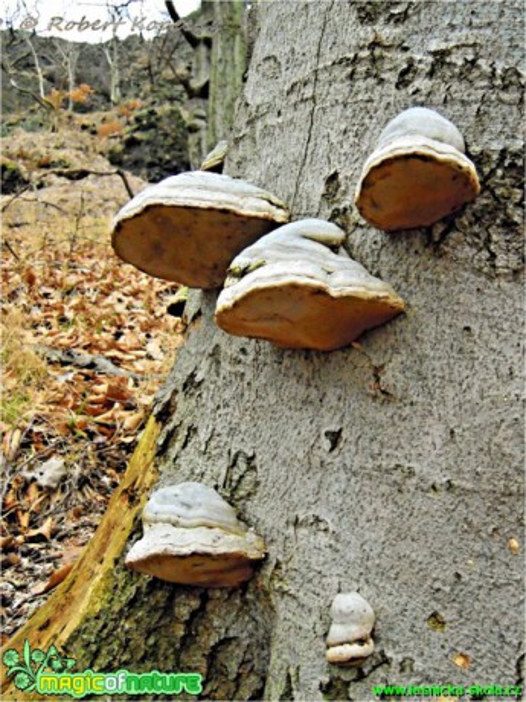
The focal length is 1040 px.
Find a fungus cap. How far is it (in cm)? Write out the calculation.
Pixel: (302, 290)
Endpoints: (224, 286), (401, 299)
Size in pixels = √((401 − 224)² + (299 − 286)²) = 177 px
True size ≈ 18.0 cm
Depth = focal length × true size ÷ size in pixels = 1040 × 18.0 ÷ 177 = 105.8 cm
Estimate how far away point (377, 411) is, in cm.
109.9
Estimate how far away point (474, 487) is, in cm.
103.3
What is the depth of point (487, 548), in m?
1.018
